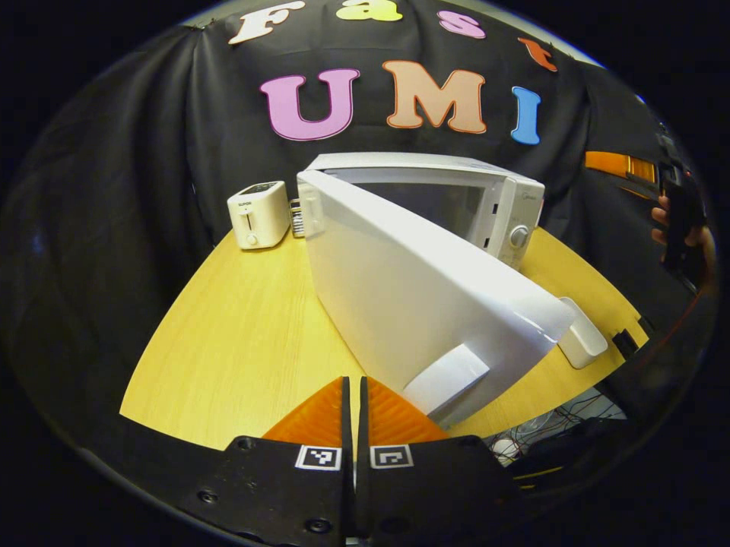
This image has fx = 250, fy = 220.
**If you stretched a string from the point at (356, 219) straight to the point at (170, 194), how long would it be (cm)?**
approx. 76.0 cm

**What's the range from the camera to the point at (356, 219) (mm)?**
approx. 178 mm

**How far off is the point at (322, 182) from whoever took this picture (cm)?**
approx. 23.5 cm

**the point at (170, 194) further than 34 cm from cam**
yep

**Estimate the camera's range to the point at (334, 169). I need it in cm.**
approx. 30.2 cm

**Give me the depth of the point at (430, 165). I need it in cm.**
approx. 31.2 cm

